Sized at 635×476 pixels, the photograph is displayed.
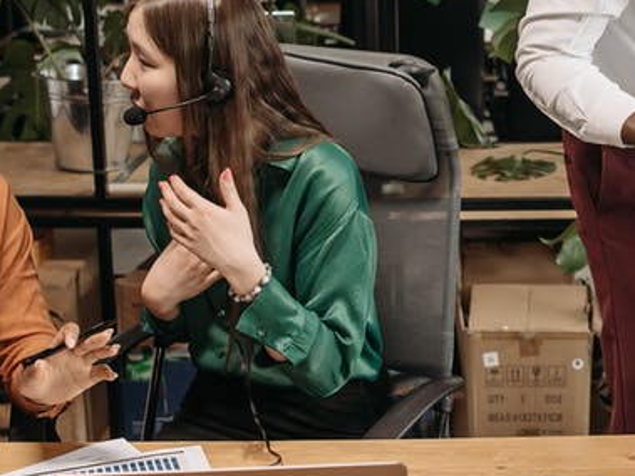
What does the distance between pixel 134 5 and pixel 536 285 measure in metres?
1.49

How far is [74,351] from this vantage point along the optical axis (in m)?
1.86

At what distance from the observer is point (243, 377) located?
2.05 meters

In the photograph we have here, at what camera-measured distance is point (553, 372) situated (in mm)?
3070

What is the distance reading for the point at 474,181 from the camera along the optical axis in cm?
320

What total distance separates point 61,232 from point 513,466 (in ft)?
6.59

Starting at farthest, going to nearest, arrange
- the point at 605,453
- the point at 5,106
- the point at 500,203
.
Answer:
the point at 5,106 → the point at 500,203 → the point at 605,453

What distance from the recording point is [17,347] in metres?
2.00

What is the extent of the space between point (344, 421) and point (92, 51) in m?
1.30

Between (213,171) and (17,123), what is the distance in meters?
1.78

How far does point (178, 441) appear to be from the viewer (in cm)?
191

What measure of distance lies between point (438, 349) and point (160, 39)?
589 millimetres

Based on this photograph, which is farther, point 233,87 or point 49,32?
point 49,32

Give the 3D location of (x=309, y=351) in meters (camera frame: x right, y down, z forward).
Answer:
(-0.01, 0.14, 1.87)

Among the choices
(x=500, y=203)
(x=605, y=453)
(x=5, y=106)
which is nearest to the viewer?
(x=605, y=453)

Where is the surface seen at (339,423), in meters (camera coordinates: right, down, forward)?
(0.03, 0.25, 2.00)

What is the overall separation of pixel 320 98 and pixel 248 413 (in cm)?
46

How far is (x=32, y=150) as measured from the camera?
3512 mm

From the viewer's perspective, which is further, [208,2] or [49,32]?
[49,32]

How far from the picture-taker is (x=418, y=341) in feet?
6.85

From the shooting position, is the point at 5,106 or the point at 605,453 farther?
the point at 5,106

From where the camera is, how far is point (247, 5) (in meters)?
1.97

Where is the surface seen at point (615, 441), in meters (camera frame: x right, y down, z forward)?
(0.36, 0.25, 1.74)
